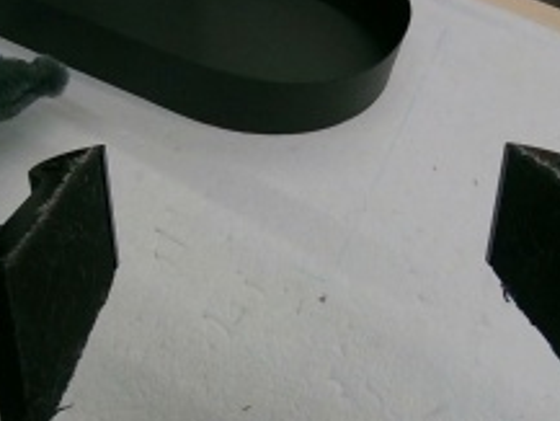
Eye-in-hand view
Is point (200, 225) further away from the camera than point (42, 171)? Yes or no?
Yes.
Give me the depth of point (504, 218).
Its depth is about 112 millimetres.
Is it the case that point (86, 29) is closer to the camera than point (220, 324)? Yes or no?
No.
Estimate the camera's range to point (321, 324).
About 195 millimetres from the camera.
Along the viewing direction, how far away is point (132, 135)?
I'd estimate 234 millimetres.
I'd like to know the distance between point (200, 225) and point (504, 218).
It comes to 124 millimetres.
